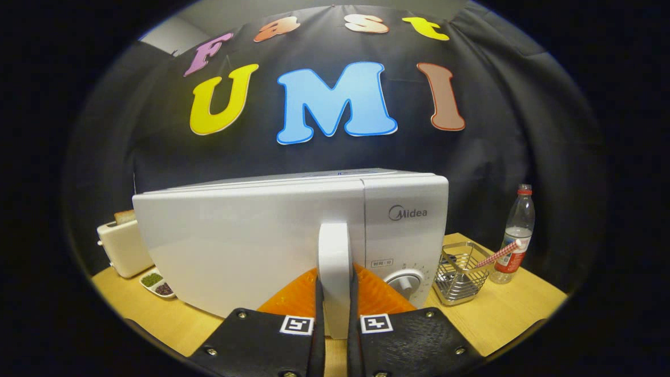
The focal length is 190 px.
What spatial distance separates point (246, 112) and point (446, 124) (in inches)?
24.34

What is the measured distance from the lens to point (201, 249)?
0.446 feet

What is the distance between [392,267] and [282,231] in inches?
3.71

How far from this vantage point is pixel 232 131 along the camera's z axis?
1.660ft

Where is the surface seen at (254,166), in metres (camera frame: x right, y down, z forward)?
(-0.236, -0.075, 0.512)

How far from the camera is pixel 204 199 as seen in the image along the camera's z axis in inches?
5.18

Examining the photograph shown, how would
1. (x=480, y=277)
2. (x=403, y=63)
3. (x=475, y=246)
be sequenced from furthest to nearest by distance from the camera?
(x=403, y=63) > (x=475, y=246) > (x=480, y=277)

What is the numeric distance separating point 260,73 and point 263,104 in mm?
163

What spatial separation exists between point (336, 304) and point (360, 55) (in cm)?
69.4

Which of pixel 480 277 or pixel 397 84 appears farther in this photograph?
pixel 397 84

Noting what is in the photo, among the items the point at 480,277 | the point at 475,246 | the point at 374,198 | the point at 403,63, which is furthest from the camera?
the point at 403,63

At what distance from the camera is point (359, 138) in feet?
1.581

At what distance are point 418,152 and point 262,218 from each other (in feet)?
1.558

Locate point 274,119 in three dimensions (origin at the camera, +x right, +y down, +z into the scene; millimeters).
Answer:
(-178, -233, 494)

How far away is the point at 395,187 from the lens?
0.125 meters

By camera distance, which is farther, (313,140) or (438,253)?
(313,140)

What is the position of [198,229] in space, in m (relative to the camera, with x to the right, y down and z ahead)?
(-0.125, 0.042, 0.134)

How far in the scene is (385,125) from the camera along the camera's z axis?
0.472 meters

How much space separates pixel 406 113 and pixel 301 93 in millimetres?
310

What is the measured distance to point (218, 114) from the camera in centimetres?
50.4

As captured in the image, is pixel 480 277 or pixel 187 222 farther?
pixel 480 277

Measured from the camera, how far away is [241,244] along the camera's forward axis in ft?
0.434

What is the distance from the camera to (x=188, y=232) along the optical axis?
13.5cm
